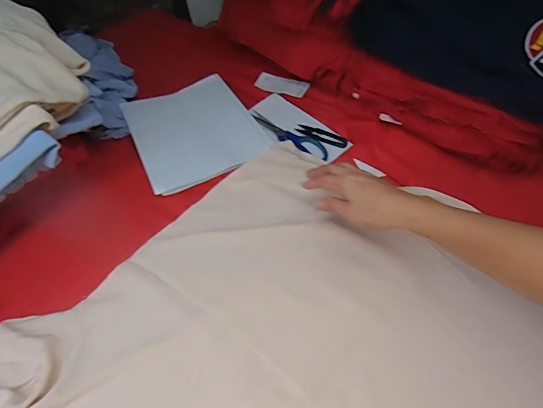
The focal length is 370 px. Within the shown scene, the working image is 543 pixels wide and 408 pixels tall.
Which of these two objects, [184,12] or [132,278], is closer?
[132,278]

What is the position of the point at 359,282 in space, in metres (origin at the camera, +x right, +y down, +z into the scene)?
(0.114, 0.102, 0.477)

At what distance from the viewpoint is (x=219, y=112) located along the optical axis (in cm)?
69.7

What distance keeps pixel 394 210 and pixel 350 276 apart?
12.0 centimetres

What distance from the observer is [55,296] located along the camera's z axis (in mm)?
493

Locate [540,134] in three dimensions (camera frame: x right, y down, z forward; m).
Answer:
(0.367, -0.095, 0.504)

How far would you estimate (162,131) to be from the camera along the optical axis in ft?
2.193

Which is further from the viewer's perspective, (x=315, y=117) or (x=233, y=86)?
(x=233, y=86)

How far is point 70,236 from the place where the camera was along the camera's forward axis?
544 millimetres

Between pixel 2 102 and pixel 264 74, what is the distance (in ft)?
1.578

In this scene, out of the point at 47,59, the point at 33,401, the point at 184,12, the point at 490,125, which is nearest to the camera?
the point at 33,401

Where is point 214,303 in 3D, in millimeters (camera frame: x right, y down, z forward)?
(-72, 127, 468)

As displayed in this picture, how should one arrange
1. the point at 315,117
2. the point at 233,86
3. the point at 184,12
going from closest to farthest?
the point at 315,117, the point at 233,86, the point at 184,12

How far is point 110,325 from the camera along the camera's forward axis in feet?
1.505

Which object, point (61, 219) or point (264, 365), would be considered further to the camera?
point (61, 219)

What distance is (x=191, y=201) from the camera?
574 mm

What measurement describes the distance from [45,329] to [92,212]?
0.179 meters

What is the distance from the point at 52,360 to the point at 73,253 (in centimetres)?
15.3

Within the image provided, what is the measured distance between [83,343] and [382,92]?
1.963ft

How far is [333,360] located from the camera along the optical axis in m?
0.424

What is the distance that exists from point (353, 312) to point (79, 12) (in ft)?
4.282

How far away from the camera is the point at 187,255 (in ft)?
1.697

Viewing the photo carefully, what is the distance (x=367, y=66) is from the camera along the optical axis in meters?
0.665
